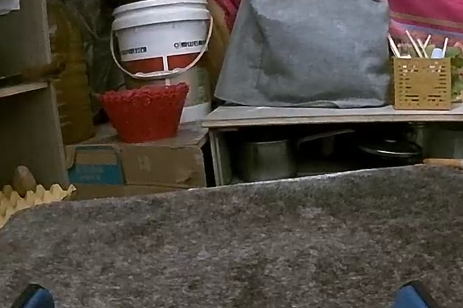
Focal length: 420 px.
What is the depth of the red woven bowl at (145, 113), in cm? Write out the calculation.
True size ≈ 18.1 cm
Opposite edges: (109, 118), (182, 109)
Size in pixels = sqrt((182 - 109)^2 + (118 - 109)^2) = 74 px
Depth = focal length * true size / size in pixels = 420 * 18.1 / 74 = 102.7 cm
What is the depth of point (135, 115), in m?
0.978
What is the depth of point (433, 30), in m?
1.193
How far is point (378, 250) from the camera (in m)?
0.427
